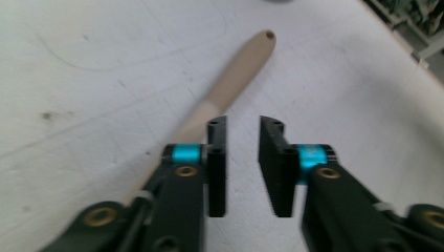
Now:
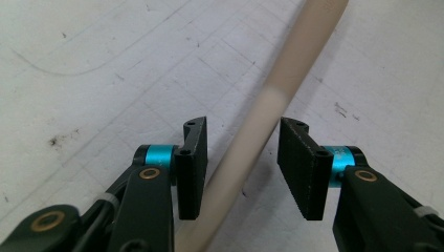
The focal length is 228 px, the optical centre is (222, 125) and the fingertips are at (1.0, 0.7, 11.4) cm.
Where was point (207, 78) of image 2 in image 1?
[191, 106]
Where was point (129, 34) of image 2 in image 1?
[139, 54]
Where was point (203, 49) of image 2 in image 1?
[194, 84]
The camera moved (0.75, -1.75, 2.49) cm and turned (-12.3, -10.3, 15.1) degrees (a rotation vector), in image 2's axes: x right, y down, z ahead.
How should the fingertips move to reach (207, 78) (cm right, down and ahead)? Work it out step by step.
Same point in image 1: (191, 106)
Lens distortion: small
Without the rotation = (191, 106) rotated by (12.3, 10.3, -15.1) degrees = (221, 60)
Disparity in y = 60 - 78 = -18 px
Pixels from centre = 60 - 125 = -65 px
Depth = (focal length * move down - pixels from centre * move ahead) / disparity = (228 * (-1.75) - (-65) * 2.49) / (-18) = (-399 - (-161.85)) / (-18) = -237.15 / (-18) = 13.2 cm
Right of the camera = (x - centre x) * depth / focal length = (207 - 222) * 13.2 / 228 = -0.9 cm
Down from the camera = (y - centre y) * depth / focal length = (78 - 125) * 13.2 / 228 = -2.7 cm
Offset = (right, down, depth) - fingertips = (-0.9, -2.7, 13.2) - (1.0, 0.7, 11.4) = (-1.9, -3.4, 1.8) cm
Between the fingers? no
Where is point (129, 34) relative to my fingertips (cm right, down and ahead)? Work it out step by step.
Same point in image 1: (139, 54)
Lens distortion: small
Without the rotation = (139, 54) rotated by (12.3, 10.3, -15.1) degrees = (156, 22)
Disparity in x = 156 - 129 = 27 px
Pixels from centre = 156 - 222 = -66 px
Depth = (focal length * move right - pixels from centre * move ahead) / disparity = (228 * 0.75 - (-66) * 2.49) / 27 = (171 - (-164.34)) / 27 = 335.34 / 27 = 12.4 cm
Right of the camera = (x - centre x) * depth / focal length = (129 - 222) * 12.4 / 228 = -5.1 cm
Down from the camera = (y - centre y) * depth / focal length = (34 - 125) * 12.4 / 228 = -4.9 cm
Offset = (right, down, depth) - fingertips = (-5.1, -4.9, 12.4) - (1.0, 0.7, 11.4) = (-6.1, -5.6, 1.0) cm
Between the fingers? no
